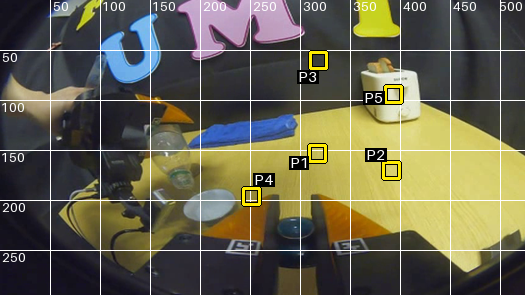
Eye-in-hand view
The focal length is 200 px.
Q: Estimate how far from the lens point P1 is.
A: 0.447 m
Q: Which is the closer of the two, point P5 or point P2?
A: point P2
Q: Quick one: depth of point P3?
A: 0.571 m
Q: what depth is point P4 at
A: 0.361 m
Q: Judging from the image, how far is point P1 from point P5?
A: 0.277 m
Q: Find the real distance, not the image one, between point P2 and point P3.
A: 0.467 m
